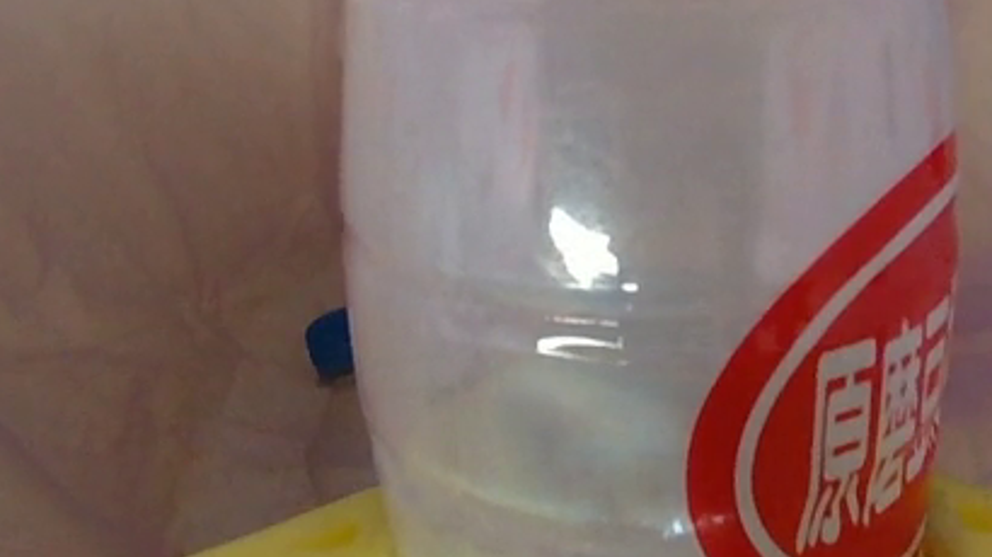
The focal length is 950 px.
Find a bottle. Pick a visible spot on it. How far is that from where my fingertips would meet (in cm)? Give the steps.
Where the fingertips would meet: at (658, 525), depth ~ 9.3 cm
Bottle: at (635, 182), depth ~ 6.2 cm
Forward = object depth - fingertip depth = 6.2 - 9.3 = -3.1 cm
Right of the fingertips ~ -0.2 cm
Down from the fingertips ~ -3.5 cm
Total distance = sqrt(forward**2 + right**2 + down**2) = sqrt((-3.1)**2 + (-0.2)**2 + (-3.5)**2) = 4.7 cm
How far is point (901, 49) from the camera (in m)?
0.07
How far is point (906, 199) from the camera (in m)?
0.07
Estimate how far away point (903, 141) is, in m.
0.07
